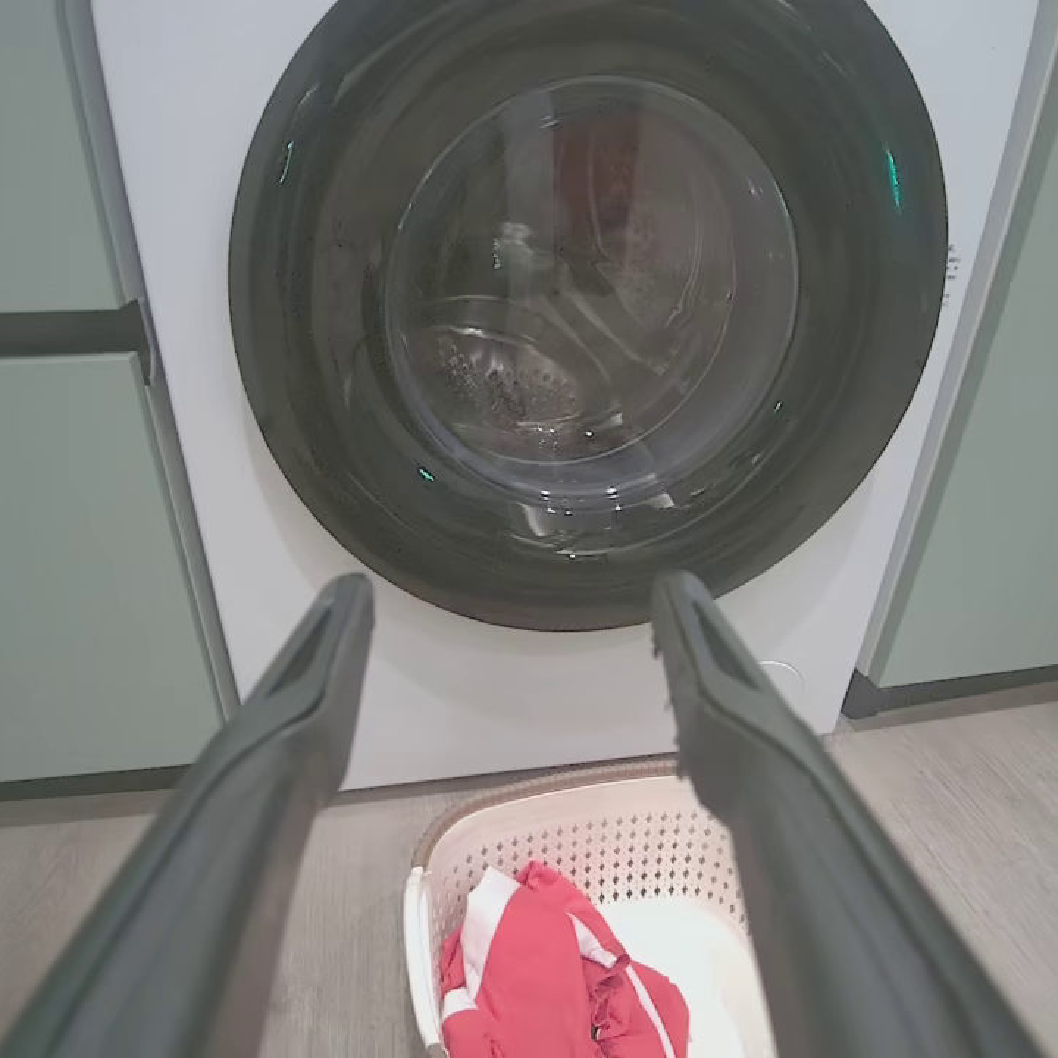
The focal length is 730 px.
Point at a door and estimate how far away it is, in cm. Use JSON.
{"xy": [588, 318], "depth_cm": 54.8}
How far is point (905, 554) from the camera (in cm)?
70.8
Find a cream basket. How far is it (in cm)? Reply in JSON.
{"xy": [540, 869], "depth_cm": 58.7}
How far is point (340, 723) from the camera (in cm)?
8.7
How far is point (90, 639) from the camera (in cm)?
58.3
